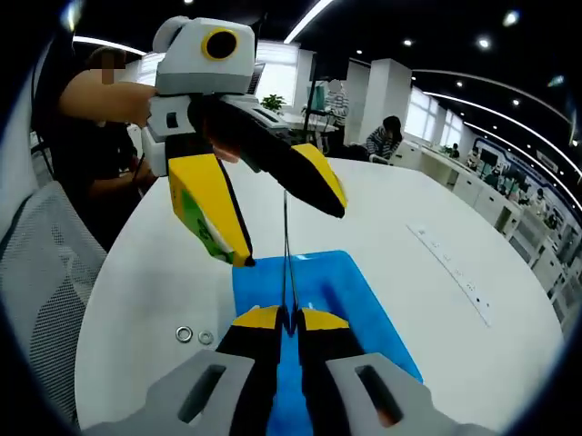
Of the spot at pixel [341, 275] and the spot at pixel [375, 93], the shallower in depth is the spot at pixel [341, 275].
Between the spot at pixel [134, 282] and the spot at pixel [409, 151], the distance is 336.6 cm.
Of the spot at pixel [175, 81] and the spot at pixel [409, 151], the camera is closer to the spot at pixel [175, 81].
